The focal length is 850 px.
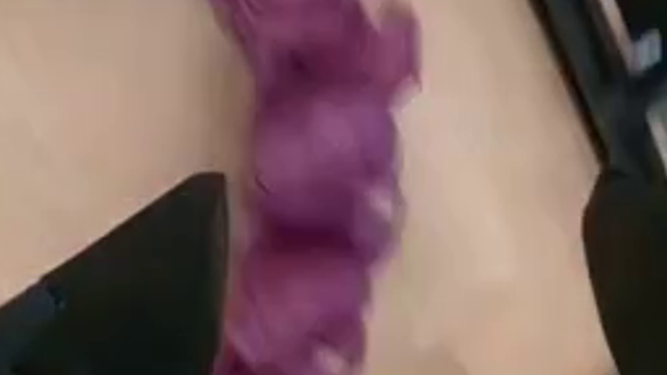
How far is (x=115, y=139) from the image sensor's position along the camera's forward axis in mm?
310

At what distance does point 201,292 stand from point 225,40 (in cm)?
22.5

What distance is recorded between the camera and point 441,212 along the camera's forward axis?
14.59 inches

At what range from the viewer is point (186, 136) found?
1.045ft

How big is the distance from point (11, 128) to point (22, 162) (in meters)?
0.01

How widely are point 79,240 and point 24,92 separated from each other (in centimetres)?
6.0

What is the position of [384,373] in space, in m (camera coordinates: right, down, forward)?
(0.022, 0.081, 0.388)

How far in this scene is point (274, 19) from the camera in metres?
0.26

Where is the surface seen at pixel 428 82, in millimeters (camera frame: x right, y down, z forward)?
(39, -44, 346)

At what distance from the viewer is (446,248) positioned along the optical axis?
1.240ft

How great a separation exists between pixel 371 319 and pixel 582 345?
116mm

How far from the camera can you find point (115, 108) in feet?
1.00

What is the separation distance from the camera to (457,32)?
0.34 metres

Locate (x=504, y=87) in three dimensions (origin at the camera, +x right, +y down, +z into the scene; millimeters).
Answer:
(73, -44, 359)

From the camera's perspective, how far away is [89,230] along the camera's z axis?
31.8 cm

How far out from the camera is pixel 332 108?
27.0cm

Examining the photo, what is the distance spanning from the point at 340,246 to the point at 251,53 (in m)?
0.07
